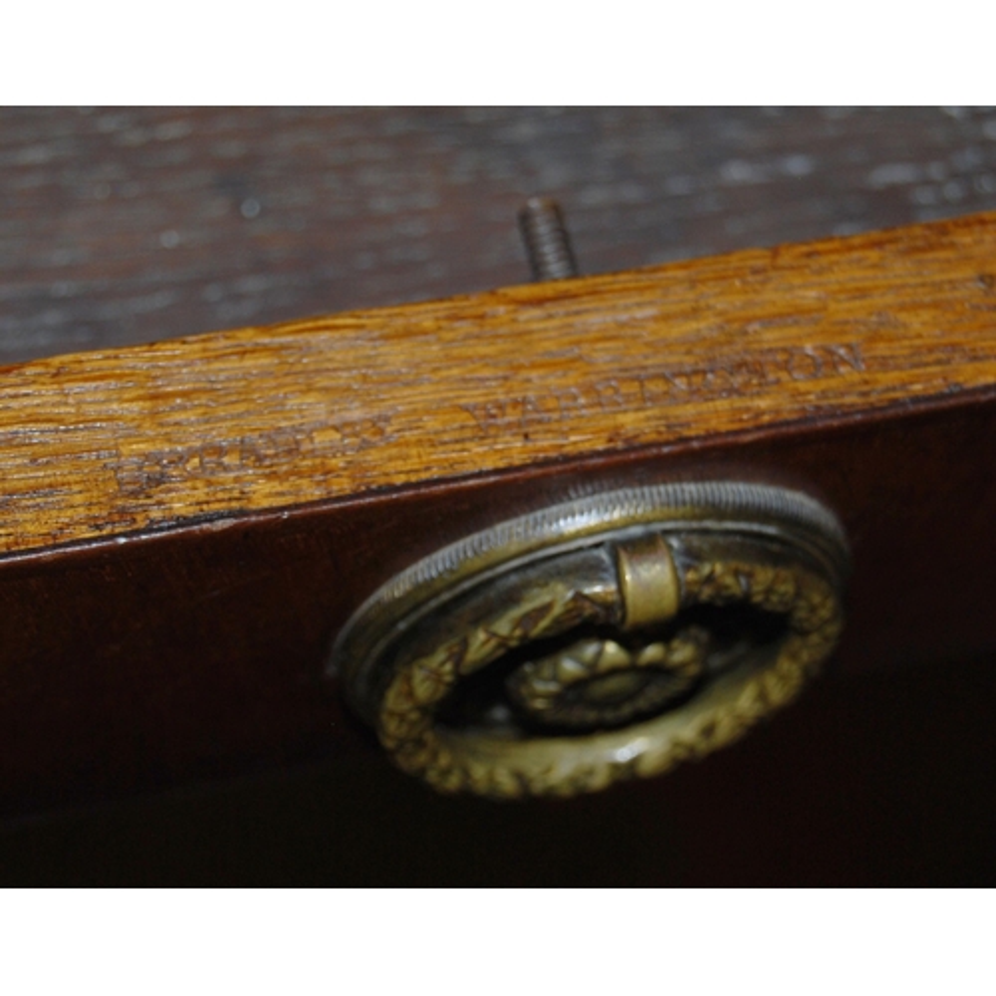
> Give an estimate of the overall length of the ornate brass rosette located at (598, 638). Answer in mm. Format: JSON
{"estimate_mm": 52}
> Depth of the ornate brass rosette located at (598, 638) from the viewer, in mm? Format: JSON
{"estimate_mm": 174}
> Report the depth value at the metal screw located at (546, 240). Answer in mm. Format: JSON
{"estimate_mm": 208}
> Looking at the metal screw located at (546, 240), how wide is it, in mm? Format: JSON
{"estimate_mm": 5}
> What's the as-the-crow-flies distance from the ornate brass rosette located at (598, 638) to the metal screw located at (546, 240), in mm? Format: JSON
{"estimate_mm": 57}
